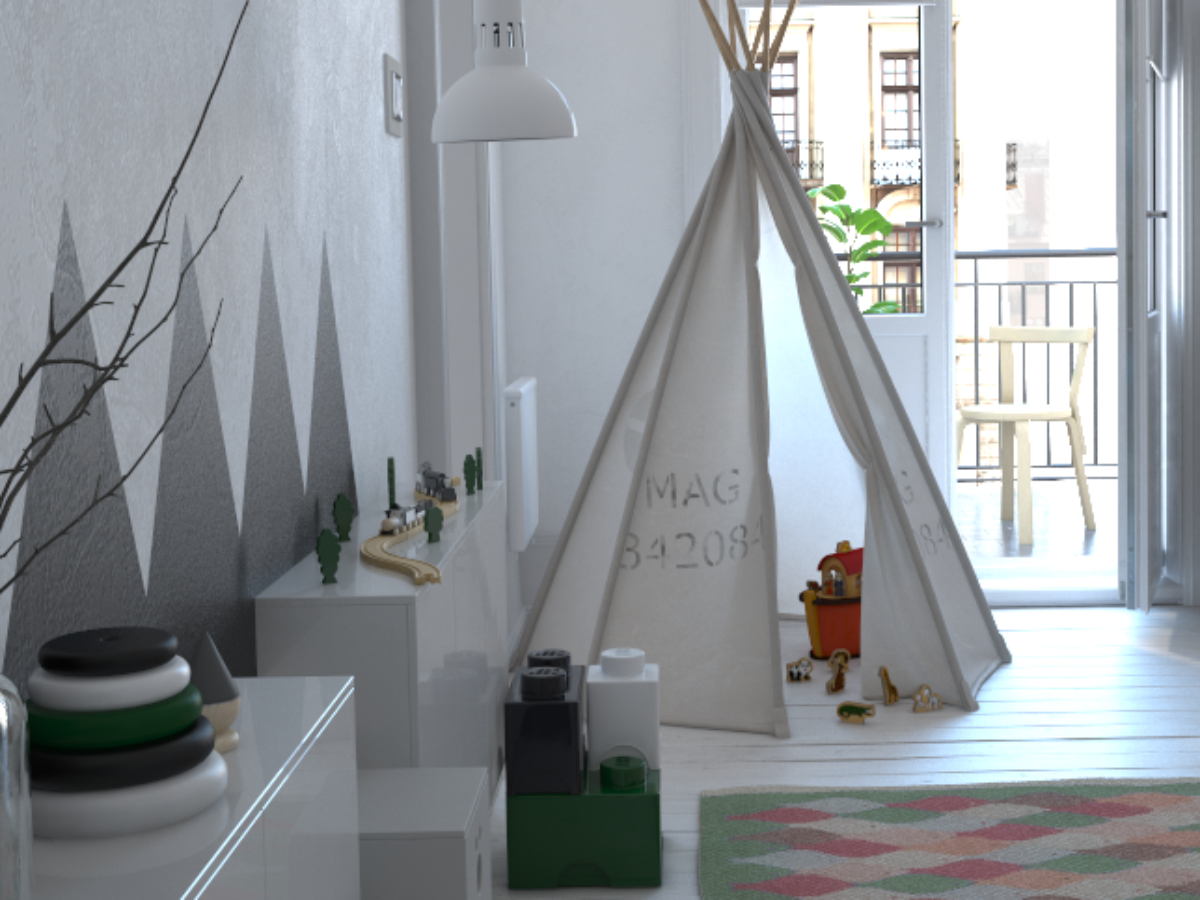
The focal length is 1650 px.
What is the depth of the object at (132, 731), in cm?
114.5
